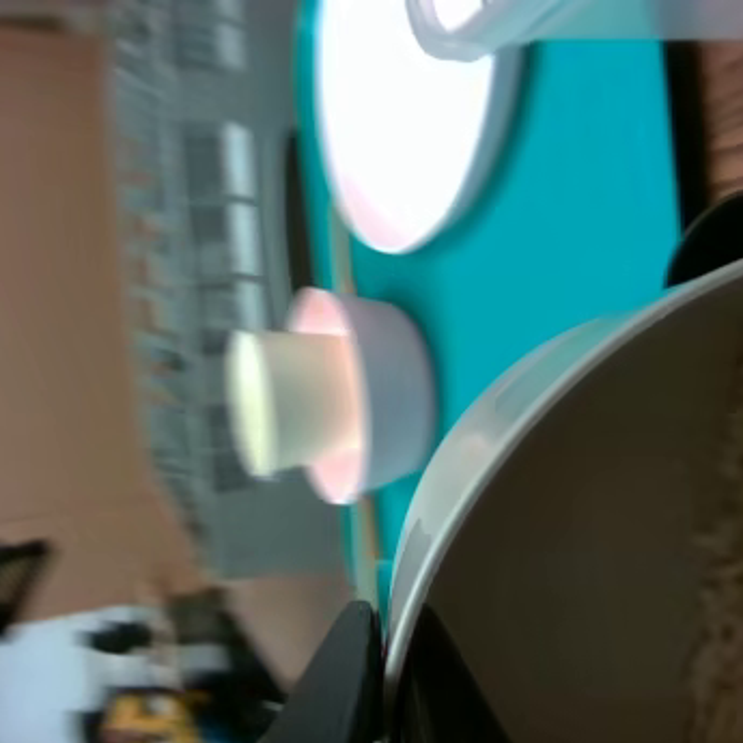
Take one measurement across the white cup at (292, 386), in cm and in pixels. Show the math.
Actual size ≈ 6.7 cm
Endpoints: (292, 334), (292, 466)
Apparent size = 466 − 334 = 132 px
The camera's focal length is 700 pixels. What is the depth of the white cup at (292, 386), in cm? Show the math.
Distance from the camera = focal length × actual size / apparent size = 700 × 6.7 / 132 = 35.5 cm
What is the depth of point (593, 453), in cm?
12.6
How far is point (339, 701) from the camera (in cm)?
6.6
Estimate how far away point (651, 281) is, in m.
0.228
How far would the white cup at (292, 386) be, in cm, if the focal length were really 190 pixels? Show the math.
Distance from the camera = focal length × actual size / apparent size = 190 × 6.7 / 132 = 9.6 cm
